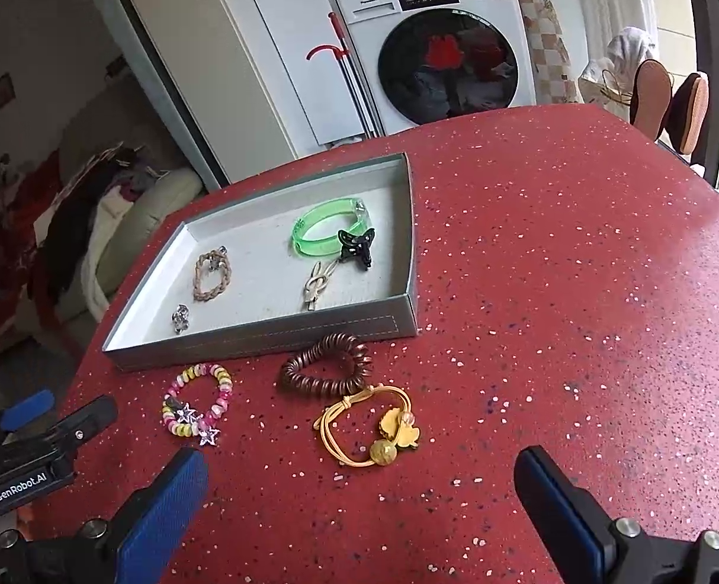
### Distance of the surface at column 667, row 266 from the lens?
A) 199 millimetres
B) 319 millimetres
A

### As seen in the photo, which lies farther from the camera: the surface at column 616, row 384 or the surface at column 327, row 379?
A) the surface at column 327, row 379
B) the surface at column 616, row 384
A

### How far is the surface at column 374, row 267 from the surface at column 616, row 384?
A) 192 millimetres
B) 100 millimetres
A

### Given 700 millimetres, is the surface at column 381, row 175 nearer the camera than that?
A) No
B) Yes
B

